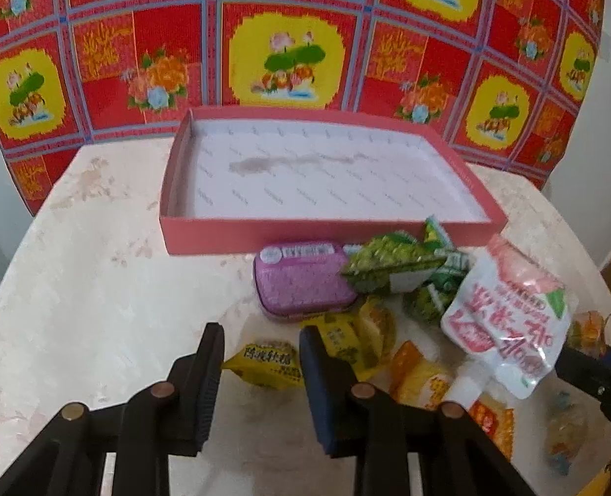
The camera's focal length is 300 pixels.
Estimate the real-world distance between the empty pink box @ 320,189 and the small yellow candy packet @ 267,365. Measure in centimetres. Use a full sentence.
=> The direct distance between the empty pink box @ 320,189 and the small yellow candy packet @ 267,365 works out to 17.6 cm.
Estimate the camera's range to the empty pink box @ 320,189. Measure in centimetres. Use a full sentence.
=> In camera coordinates, the empty pink box @ 320,189 has a depth of 25.2 cm.
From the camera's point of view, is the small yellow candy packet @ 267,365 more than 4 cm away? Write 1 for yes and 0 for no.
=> 1
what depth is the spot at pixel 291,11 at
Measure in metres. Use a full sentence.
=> From the lens, the spot at pixel 291,11 is about 0.217 m away.
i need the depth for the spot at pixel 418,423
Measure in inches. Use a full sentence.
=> The distance from the camera to the spot at pixel 418,423 is 2.7 in.
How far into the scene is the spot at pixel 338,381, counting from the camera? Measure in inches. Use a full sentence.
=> Looking through the camera, the spot at pixel 338,381 is about 3.4 in away.
